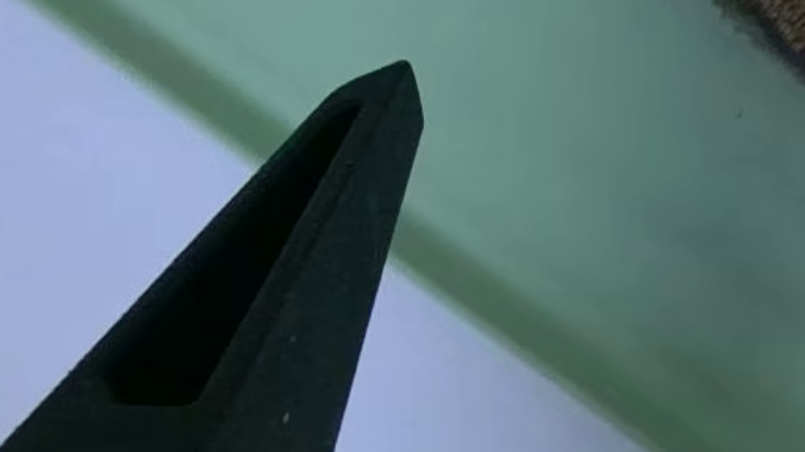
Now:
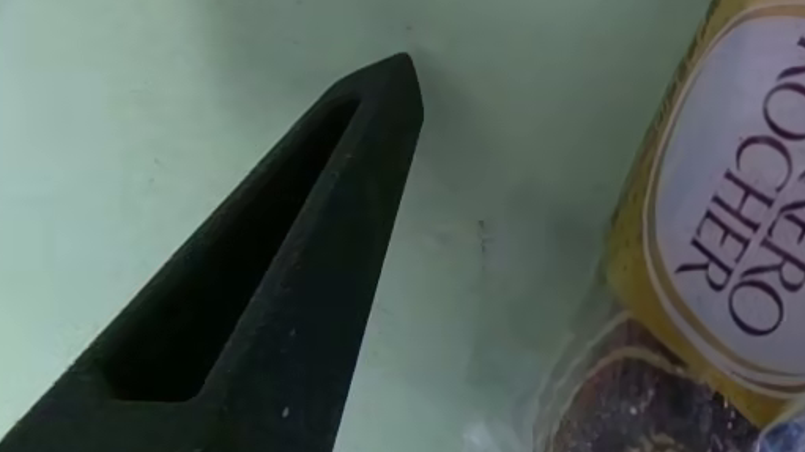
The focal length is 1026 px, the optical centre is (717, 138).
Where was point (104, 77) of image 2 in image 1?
out of view
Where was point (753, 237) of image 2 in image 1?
out of view
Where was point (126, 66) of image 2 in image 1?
out of view
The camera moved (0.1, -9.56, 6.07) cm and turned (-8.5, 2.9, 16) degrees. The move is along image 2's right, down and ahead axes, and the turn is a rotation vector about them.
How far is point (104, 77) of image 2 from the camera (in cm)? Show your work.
Same point in image 1: out of view, so can't triangulate
Depth by eye ≈ 12.7 cm
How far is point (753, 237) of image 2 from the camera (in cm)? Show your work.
Same point in image 1: out of view, so can't triangulate
Depth by eye ≈ 9.4 cm
